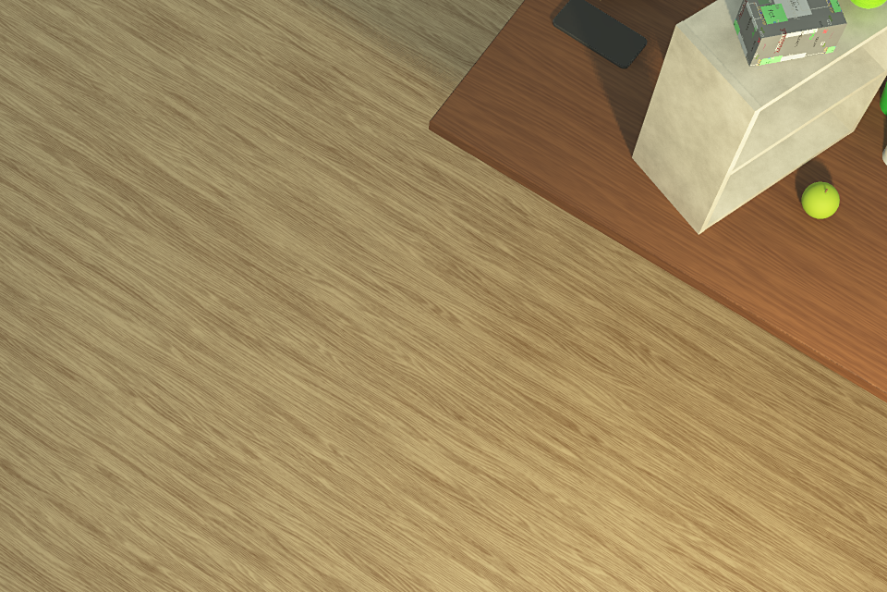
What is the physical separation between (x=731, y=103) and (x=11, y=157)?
1.780 metres

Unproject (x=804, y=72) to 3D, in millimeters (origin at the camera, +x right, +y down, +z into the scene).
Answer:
(512, -317, 2075)

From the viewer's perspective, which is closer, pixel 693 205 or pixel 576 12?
pixel 693 205

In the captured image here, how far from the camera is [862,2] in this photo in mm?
2092

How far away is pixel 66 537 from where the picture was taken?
288.3 cm

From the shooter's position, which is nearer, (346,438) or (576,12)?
(576,12)

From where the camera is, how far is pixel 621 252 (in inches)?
126.08

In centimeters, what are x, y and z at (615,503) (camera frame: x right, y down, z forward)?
(35.0, 42.1, 296.6)

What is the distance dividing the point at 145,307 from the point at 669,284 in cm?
112.7

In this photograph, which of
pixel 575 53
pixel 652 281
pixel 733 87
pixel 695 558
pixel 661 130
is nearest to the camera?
pixel 733 87

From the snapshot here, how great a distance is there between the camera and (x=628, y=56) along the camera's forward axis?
251.8 centimetres

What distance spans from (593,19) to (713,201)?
1.483 ft

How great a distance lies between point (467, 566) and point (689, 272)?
0.860 metres

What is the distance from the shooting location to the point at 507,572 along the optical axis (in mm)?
2897

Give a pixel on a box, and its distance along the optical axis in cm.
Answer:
(788,29), 201.8 cm

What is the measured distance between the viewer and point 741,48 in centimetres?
208.7

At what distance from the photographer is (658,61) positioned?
252.6cm

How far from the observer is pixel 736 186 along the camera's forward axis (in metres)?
2.417
